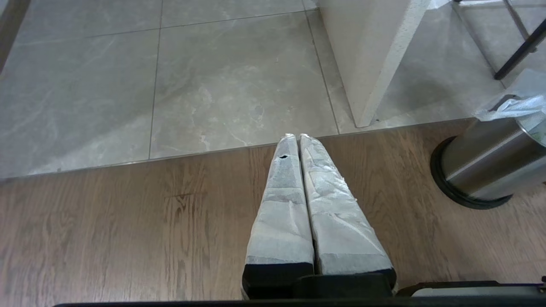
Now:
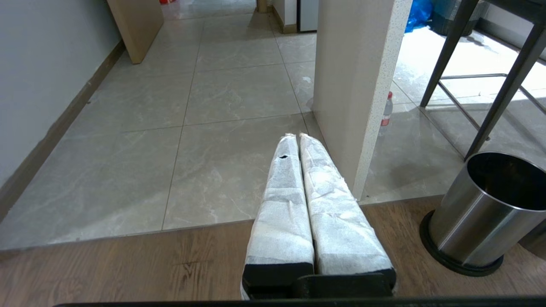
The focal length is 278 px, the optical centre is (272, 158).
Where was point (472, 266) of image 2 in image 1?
[480, 200]
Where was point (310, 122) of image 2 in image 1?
[315, 23]
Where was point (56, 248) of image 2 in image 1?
[38, 180]
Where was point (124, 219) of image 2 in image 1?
[106, 147]
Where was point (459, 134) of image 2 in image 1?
[495, 40]
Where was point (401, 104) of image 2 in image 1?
[430, 0]
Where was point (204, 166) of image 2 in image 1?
[189, 81]
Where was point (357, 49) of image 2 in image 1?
out of view
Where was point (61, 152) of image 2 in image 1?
[17, 63]
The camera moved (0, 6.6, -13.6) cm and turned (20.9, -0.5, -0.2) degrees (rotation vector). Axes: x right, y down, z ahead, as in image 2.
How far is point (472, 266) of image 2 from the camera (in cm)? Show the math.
In image 1: (480, 200)
Lens distortion: small
Without the rotation = (480, 200) rotated by (-20.9, 0.5, 0.2) degrees = (512, 317)
Shift in y = 317 − 266 = 51 px
Pixels from centre = 317 − 158 = 159 px
Depth = (focal length × move down − pixels from centre × move ahead) ÷ shift = (278 × 6.6 − 159 × (-13.6)) ÷ 51 = (1834.8 − (-2162.4)) ÷ 51 = 3997.2 ÷ 51 = 78.4 cm
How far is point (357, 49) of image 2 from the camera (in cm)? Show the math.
In image 1: out of view, so can't triangulate
Depth by eye ≈ 76.9 cm
